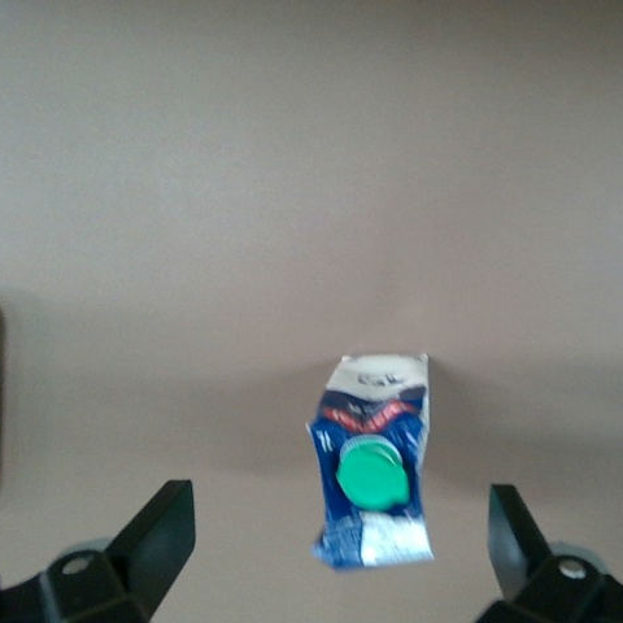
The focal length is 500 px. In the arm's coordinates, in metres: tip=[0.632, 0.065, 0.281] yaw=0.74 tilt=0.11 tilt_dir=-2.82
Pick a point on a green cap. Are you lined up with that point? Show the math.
Green cap: at (371, 476)
Where the gripper would land: (386, 385)
Error right in the picture ≈ -0.001 m
Error up in the picture ≈ -0.026 m
Picture right, in the arm's axes = (cos(yaw), sin(yaw)) = (cos(0.74), sin(0.74)) = (0.738, 0.674)
Picture up, in the arm's axes = (-sin(yaw), cos(yaw)) = (-0.674, 0.738)
Move = error right * picture right + error up * picture up = -0.001 * (0.738, 0.674) + (-0.026) * (-0.674, 0.738) = (0.017, -0.020) m
New position = tip + move = (0.632, 0.065) + (0.017, -0.020) = (0.649, 0.045) m
Length of the move = sqrt(0.017^2 + (-0.020)^2) = 0.026 m
Lined up (within 0.02 m)? 0.026 >= 0.02, so no
